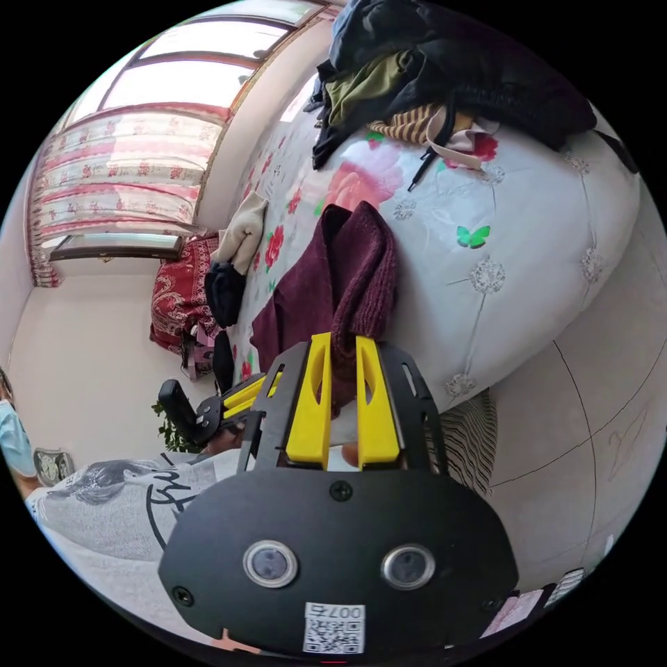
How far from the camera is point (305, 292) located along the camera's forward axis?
1.044 ft

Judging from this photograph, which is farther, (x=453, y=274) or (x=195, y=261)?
(x=195, y=261)

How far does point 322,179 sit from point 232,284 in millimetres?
614

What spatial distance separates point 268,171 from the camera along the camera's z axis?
768mm

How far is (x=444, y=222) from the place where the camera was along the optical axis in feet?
0.564

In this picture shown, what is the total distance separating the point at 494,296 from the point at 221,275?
910 mm

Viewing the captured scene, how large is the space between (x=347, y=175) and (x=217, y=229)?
1882 millimetres

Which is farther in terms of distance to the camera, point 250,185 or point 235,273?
point 250,185

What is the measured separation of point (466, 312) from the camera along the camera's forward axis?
161mm

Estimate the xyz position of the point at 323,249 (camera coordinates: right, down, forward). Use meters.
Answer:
(-0.015, -0.134, 0.269)

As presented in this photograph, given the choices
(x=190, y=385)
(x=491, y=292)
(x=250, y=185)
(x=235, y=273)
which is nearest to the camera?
(x=491, y=292)

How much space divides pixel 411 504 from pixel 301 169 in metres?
0.720

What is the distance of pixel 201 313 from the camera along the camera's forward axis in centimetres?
114.2

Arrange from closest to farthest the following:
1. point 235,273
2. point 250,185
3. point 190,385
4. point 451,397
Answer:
point 451,397 < point 235,273 < point 250,185 < point 190,385

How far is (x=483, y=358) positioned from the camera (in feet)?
0.509

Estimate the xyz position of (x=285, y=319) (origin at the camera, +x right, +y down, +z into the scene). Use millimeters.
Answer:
(-98, -43, 393)

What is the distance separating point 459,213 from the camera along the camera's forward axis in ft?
0.511

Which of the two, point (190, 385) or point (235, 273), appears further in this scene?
point (190, 385)

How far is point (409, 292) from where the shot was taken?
0.695 feet

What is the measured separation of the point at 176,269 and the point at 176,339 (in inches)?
22.22

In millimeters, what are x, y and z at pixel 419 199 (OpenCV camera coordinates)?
(108, -178, 193)

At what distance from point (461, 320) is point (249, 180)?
1715mm

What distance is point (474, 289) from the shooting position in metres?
0.153
